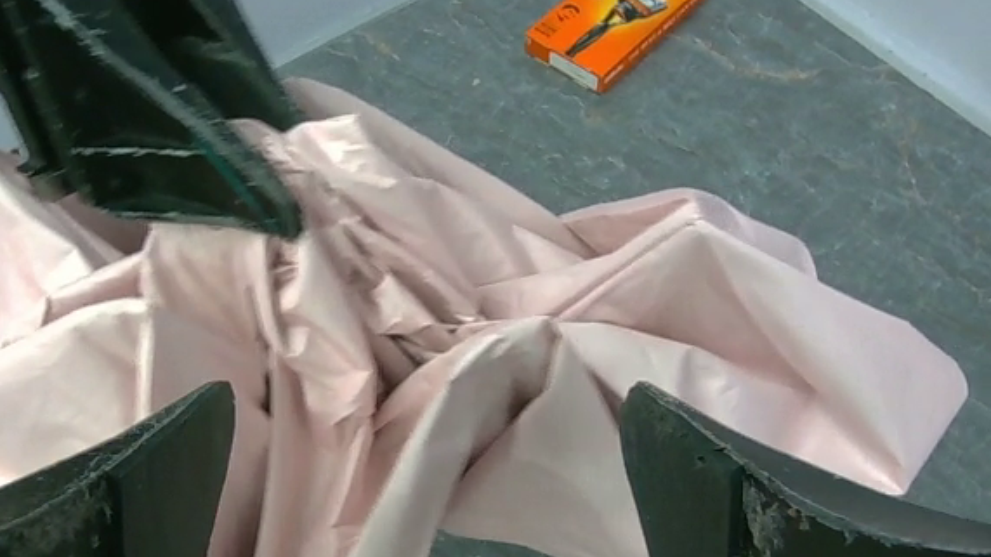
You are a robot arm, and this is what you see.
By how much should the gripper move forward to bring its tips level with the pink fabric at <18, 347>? Close to 4.5 cm.
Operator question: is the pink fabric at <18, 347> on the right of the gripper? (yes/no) No.
